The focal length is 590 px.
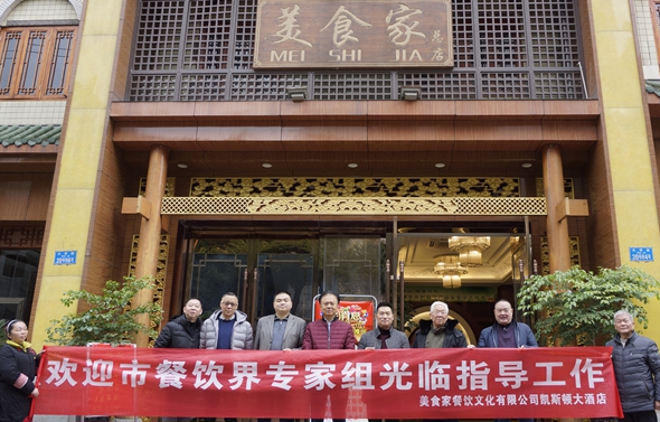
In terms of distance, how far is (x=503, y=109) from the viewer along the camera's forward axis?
676 cm

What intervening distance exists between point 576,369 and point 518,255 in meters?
3.09

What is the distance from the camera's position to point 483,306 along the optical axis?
1274cm

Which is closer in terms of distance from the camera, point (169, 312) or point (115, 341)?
point (115, 341)

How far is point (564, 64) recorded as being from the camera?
7.26 meters

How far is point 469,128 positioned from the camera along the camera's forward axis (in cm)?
691

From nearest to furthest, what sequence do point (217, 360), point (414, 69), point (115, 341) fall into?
point (217, 360), point (115, 341), point (414, 69)

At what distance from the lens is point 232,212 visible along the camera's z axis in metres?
7.28

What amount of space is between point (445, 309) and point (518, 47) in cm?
411

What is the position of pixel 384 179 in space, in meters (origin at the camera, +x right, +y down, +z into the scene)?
(0.74, -0.42, 7.97)

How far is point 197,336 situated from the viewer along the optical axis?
499 cm

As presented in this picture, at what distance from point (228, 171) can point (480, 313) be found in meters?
7.11

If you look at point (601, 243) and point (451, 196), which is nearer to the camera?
point (601, 243)

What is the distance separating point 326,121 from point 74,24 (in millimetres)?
4302

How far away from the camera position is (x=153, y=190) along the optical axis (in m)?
7.12

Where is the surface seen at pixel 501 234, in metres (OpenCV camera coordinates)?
(2.25, 0.31, 7.70)

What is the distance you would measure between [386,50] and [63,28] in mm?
4791

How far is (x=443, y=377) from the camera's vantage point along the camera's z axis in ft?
15.0

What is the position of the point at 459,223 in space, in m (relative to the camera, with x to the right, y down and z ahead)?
(1.68, 0.16, 7.64)

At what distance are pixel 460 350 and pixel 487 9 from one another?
15.7ft

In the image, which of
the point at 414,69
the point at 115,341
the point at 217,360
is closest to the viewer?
the point at 217,360

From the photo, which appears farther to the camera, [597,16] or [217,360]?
[597,16]

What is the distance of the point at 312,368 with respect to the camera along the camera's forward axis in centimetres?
459
